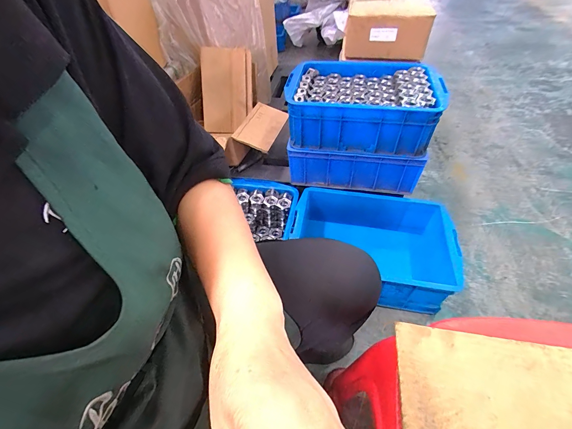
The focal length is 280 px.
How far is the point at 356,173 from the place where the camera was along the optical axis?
88.9 centimetres

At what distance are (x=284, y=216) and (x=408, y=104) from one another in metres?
0.482

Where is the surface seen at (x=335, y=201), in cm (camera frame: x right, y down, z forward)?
(16.6, -4.2, 95.0)

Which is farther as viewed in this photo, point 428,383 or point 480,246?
point 480,246

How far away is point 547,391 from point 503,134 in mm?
1517

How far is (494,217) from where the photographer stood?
103.4 cm

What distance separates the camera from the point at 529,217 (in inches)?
40.93

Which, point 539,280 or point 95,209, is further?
point 539,280

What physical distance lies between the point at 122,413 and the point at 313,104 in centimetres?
73.9

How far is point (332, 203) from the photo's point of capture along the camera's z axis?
953 mm

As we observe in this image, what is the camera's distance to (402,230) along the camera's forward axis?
98.6 cm

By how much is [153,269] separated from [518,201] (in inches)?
51.88

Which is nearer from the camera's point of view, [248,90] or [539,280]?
[539,280]

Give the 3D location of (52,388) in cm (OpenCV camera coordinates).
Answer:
(-12.4, 9.2, 15.0)

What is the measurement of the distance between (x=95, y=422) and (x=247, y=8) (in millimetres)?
1332

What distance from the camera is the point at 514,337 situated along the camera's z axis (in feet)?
0.917

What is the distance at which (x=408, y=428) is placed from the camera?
0.764 ft

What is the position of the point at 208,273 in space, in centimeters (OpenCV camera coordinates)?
(-6.1, 4.6, 22.3)

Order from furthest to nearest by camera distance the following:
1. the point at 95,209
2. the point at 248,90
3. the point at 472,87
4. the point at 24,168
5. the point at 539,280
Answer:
the point at 472,87, the point at 248,90, the point at 539,280, the point at 95,209, the point at 24,168

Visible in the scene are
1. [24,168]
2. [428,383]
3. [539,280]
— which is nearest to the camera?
[24,168]

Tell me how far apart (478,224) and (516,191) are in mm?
259

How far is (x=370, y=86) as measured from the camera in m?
0.876

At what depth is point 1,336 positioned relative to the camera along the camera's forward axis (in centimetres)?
13.3
